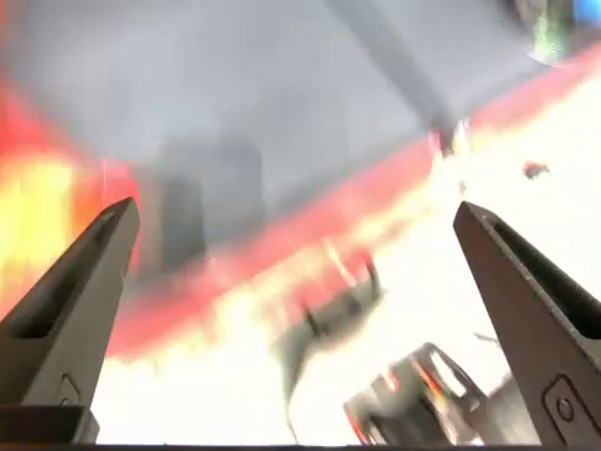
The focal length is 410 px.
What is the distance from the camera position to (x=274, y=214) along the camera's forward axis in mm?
186

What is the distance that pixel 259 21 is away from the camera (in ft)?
0.694

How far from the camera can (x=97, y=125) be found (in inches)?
7.16

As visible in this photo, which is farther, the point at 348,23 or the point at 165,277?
the point at 348,23

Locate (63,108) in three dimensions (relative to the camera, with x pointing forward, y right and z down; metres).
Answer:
(0.181, -0.108, -0.053)

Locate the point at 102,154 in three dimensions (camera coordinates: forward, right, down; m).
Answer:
(0.179, -0.089, -0.032)

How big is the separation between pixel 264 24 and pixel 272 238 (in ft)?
0.363

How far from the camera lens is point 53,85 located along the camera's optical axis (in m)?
0.183

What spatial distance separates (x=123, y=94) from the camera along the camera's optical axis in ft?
0.617

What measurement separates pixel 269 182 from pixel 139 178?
0.191 ft

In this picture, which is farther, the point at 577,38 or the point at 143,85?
the point at 577,38

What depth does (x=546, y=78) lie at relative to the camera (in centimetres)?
24.0

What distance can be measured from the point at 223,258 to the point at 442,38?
16.5 cm

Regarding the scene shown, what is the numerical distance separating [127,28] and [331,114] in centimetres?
10.9

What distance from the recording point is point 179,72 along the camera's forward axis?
0.644 feet

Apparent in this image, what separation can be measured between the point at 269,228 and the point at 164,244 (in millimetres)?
46

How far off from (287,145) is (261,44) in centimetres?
5.7

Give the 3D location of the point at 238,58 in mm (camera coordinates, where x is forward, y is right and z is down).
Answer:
(204, -31, -83)

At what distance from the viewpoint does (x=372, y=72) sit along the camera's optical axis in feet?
0.703

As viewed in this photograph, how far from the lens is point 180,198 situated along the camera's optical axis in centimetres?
17.9
